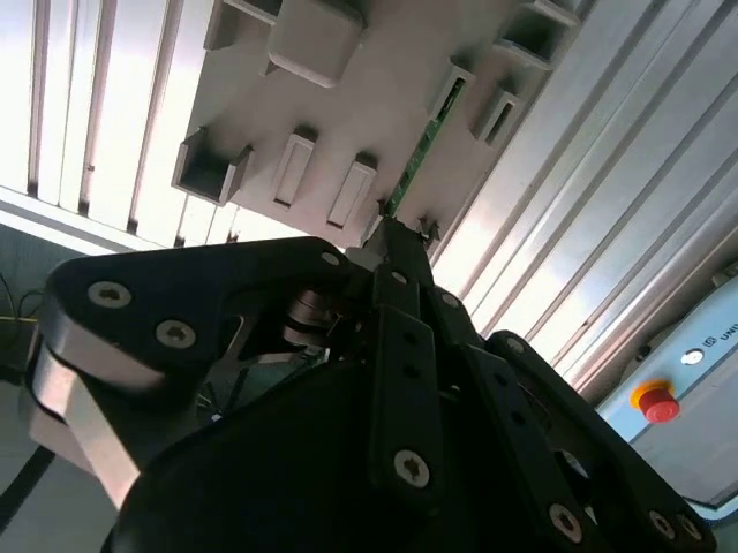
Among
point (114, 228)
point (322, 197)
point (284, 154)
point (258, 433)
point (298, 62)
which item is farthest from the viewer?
point (114, 228)

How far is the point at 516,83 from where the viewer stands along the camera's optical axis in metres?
0.30

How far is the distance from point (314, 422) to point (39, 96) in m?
0.37

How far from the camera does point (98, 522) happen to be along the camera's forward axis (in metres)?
1.36

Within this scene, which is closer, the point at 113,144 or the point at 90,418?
the point at 90,418

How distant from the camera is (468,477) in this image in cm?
7.9

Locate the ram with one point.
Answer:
(422, 145)

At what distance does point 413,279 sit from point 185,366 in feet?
0.25

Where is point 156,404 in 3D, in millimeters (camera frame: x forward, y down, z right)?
(72, 21, -34)

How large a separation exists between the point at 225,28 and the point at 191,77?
5.7 cm

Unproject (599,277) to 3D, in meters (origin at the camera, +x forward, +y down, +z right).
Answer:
(0.384, 0.003, 0.196)

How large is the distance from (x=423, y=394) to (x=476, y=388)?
17mm

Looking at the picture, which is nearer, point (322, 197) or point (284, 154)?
point (284, 154)

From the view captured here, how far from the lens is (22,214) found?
37.2 centimetres

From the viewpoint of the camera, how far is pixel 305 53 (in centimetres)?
17.1

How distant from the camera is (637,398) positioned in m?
0.40

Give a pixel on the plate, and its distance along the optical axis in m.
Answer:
[346, 105], 0.313 m

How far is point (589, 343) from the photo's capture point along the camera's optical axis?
16.62 inches

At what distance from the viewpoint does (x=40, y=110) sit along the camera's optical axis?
13.03 inches
